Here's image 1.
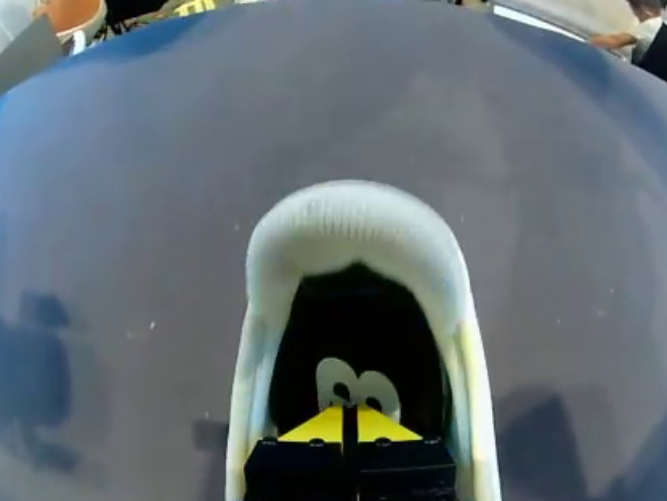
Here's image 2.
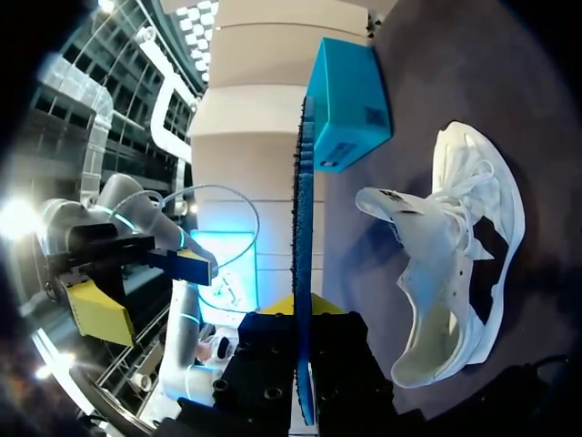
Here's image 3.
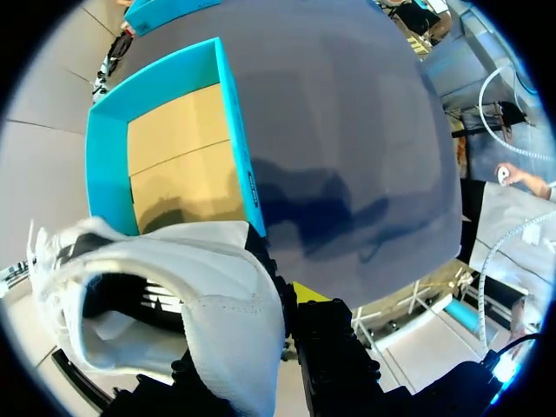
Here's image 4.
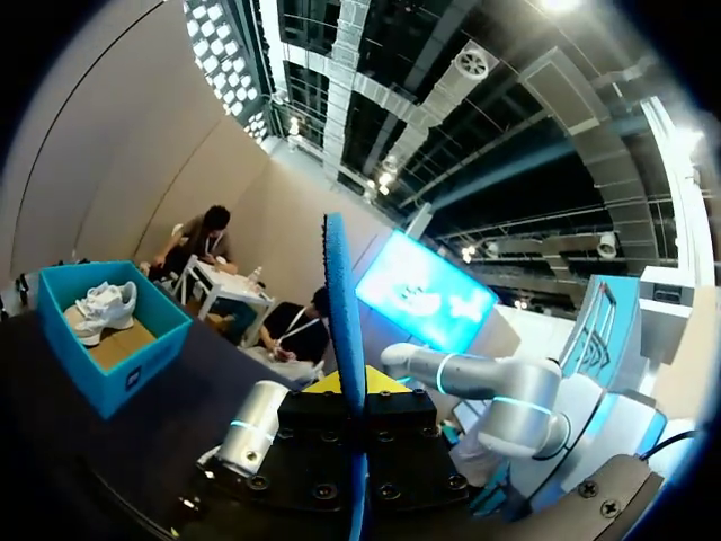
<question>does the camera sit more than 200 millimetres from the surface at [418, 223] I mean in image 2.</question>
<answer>No.</answer>
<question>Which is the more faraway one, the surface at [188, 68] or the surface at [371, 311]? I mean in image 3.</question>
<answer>The surface at [371, 311].</answer>
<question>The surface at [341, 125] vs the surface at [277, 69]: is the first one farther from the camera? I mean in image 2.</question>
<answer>No.</answer>
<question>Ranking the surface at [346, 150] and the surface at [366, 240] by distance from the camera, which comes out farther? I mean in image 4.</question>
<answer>The surface at [346, 150].</answer>
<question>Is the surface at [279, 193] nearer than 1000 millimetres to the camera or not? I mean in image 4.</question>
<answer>No.</answer>
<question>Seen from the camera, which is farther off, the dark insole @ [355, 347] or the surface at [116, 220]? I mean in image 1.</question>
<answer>The surface at [116, 220].</answer>
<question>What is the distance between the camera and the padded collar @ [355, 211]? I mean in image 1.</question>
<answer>Around 59 millimetres.</answer>
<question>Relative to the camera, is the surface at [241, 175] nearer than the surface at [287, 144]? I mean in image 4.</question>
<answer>Yes.</answer>
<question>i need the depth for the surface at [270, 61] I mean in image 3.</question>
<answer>Around 313 millimetres.</answer>
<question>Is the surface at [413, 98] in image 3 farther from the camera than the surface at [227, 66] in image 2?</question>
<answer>No.</answer>
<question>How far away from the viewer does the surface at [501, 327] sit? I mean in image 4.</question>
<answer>Around 2272 millimetres.</answer>
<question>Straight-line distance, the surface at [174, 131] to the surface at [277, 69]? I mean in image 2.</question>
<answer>Around 4751 millimetres.</answer>
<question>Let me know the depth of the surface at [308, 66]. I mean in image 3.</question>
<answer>Around 319 millimetres.</answer>
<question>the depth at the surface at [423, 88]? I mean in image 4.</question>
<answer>Around 3608 millimetres.</answer>
